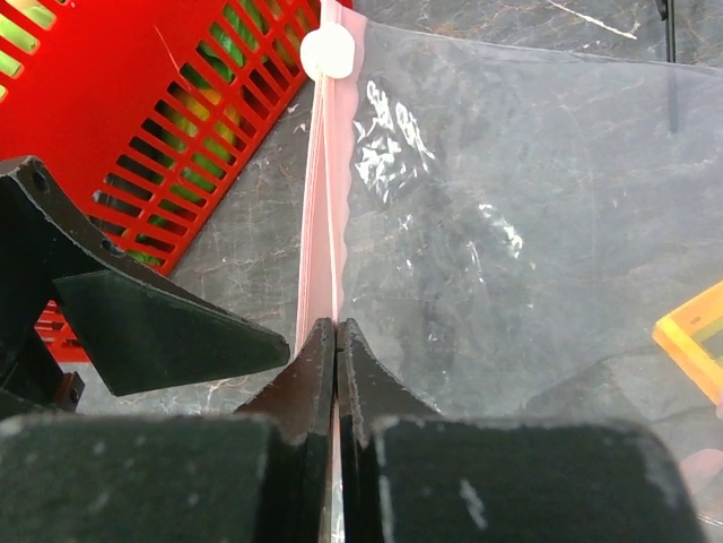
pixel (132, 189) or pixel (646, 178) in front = Pixel (646, 178).
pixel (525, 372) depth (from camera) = 27.8 cm.
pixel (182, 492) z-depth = 3.1 cm.
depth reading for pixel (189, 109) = 34.2 cm.
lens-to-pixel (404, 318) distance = 31.8 cm.
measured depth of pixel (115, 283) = 17.1 cm.
